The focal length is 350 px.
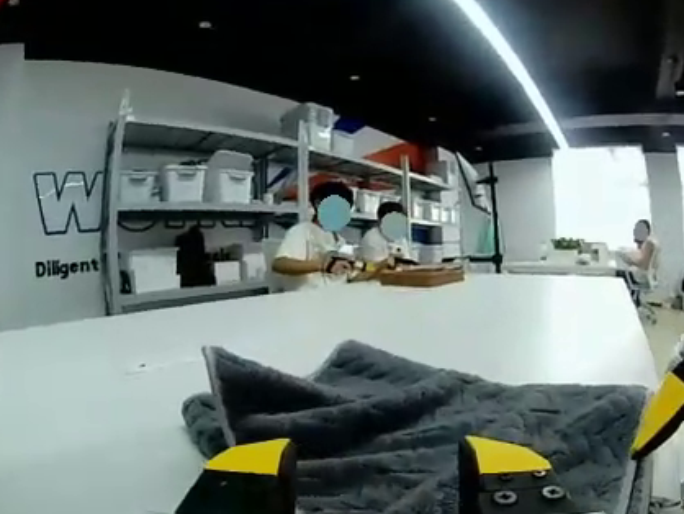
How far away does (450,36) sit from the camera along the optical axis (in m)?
2.558

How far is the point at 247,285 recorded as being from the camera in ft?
8.167

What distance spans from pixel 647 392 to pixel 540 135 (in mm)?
5563

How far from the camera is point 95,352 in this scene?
0.484 metres

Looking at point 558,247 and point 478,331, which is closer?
point 478,331

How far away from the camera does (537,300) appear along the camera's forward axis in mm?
903

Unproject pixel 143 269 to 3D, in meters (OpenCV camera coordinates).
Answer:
(-1.309, 0.050, 2.009)

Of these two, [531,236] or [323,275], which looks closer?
[323,275]

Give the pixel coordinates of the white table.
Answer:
(40,405)

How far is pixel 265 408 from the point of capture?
22.2 cm

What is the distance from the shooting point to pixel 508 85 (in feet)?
10.932

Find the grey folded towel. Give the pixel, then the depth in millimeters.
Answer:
[416,437], 209 millimeters

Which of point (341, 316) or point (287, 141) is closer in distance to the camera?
point (341, 316)

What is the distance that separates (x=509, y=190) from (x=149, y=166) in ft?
16.565

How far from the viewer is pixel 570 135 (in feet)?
14.027

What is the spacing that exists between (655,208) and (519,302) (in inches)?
202.32

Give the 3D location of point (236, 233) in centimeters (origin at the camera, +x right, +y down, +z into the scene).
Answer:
(-93.5, -22.0, 297.6)

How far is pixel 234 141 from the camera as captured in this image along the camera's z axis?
2.509 meters

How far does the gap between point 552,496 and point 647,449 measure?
9.0 cm
